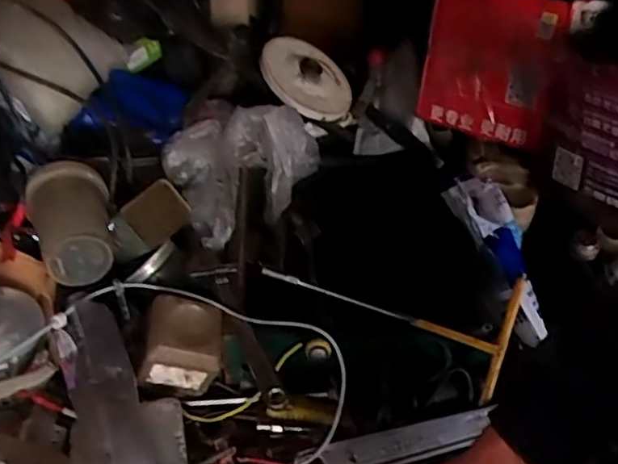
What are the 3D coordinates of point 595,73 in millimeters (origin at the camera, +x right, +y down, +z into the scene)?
(325, -180, 725)

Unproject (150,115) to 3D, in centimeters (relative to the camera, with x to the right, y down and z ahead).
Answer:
(-23.0, -16.9, 91.4)

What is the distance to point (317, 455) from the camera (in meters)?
0.623

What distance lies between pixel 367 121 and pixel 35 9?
49.7 cm

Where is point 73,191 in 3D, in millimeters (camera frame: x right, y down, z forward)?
(-266, -46, 712)

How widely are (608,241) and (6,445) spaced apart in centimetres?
68.7

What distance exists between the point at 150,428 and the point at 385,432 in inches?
9.36

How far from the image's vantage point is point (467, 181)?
79.4cm

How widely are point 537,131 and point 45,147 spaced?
66.4 centimetres

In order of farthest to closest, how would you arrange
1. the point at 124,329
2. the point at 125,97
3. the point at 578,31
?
the point at 125,97
the point at 578,31
the point at 124,329

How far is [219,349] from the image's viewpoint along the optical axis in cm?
68.3

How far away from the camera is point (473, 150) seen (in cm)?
90.1

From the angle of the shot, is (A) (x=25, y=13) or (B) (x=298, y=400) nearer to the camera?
(B) (x=298, y=400)

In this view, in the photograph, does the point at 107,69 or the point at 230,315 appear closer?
the point at 230,315

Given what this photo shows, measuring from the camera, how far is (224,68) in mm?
959

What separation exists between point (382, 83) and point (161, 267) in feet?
1.563

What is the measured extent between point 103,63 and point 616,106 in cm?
68.5

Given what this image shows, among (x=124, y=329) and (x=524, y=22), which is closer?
(x=124, y=329)

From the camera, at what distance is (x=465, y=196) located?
2.572ft

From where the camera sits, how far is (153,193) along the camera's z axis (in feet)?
2.561

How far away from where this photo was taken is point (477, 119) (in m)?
0.884

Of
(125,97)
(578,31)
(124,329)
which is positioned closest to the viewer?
(124,329)

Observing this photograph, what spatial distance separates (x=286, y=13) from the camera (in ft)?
4.188
